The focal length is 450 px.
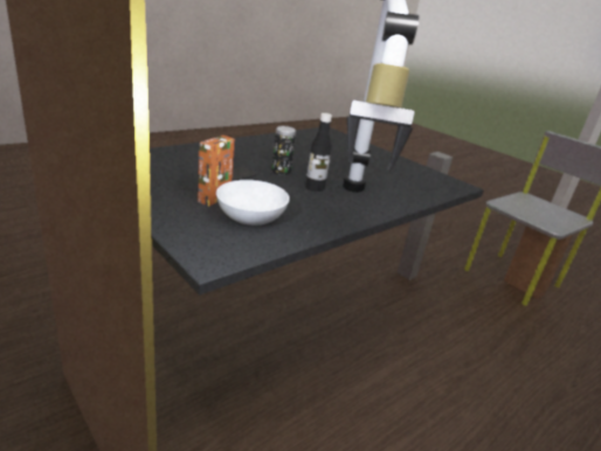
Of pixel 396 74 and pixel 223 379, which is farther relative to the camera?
pixel 223 379

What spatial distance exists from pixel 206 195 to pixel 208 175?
59 millimetres

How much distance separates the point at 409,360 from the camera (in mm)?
2086

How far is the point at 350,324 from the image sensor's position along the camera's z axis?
7.396 feet

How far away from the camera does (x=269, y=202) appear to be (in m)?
1.231

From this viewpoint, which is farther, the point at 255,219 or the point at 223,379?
the point at 223,379

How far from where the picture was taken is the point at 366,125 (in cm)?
134.4

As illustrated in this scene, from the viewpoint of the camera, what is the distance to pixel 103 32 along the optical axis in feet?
2.233

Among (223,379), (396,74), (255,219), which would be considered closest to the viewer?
(396,74)

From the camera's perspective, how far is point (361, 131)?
1356mm

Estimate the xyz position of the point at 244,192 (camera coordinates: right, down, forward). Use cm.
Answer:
(-15.2, -9.2, 123.8)

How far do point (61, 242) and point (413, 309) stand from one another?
1787 mm

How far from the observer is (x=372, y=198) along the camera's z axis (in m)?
1.412

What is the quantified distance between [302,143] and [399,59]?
3.204 feet

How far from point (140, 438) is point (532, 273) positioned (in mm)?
2367

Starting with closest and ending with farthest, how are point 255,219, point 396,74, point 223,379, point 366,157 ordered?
point 396,74 < point 255,219 < point 366,157 < point 223,379

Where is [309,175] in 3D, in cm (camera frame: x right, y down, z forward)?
(2.7, -15.2, 138.8)

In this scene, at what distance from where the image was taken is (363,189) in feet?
4.722

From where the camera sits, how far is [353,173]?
4.657ft

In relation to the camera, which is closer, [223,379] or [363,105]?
[363,105]

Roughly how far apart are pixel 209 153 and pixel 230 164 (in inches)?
3.95

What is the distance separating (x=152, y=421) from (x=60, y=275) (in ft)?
2.051

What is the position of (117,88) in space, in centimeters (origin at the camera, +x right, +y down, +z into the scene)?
(-28.2, -21.2, 68.6)
